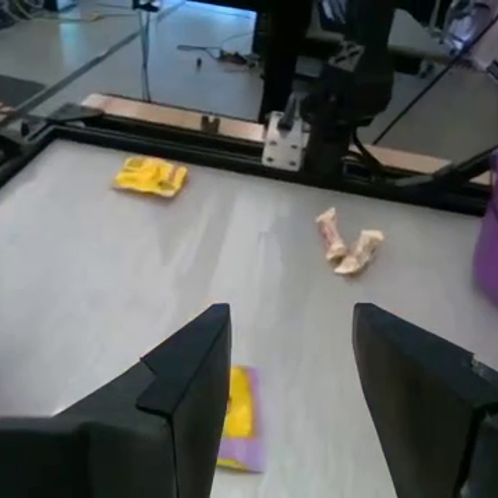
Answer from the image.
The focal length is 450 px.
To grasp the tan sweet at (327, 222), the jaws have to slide right.
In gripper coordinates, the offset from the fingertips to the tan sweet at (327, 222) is 7.2 cm to the right, 8.4 cm down and 39.1 cm forward.
